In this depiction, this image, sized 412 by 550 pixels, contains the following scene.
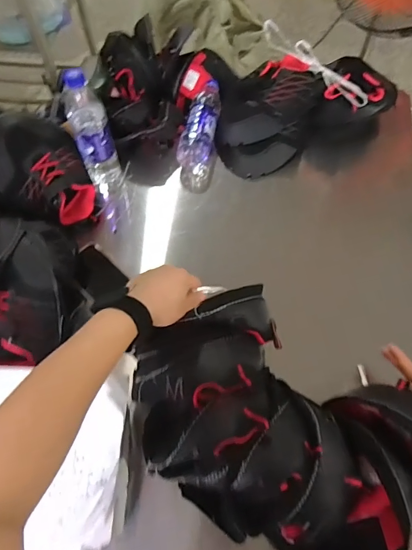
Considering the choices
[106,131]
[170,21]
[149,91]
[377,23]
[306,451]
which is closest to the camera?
[306,451]

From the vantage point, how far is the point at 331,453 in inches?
18.62

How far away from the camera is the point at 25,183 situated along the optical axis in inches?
26.23

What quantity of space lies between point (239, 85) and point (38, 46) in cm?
51.8

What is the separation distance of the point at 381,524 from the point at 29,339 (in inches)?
19.99

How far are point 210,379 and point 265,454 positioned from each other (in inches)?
3.97

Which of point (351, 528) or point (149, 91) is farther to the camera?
point (149, 91)

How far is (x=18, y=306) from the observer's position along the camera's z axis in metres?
0.57

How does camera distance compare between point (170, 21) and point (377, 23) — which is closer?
point (377, 23)

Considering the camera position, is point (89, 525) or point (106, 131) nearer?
point (89, 525)

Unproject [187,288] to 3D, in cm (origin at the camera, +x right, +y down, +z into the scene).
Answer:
(-2.2, 1.5, 45.8)

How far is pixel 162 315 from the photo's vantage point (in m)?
0.42

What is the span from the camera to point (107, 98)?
0.91 metres

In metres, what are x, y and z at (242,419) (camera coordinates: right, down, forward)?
(0.040, 0.159, 0.442)

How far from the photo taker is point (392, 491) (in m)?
0.45

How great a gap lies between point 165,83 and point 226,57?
902mm

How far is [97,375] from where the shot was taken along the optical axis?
1.203 ft

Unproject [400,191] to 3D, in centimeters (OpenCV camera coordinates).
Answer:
(39.3, -16.9, 80.8)

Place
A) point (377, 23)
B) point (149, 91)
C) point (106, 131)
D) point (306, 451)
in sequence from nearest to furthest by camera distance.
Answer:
point (306, 451), point (106, 131), point (149, 91), point (377, 23)

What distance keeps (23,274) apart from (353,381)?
1.772ft

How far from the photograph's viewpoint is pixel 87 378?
359 millimetres

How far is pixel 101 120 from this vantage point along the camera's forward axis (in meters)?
0.71

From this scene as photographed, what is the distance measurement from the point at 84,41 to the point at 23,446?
1.33 metres
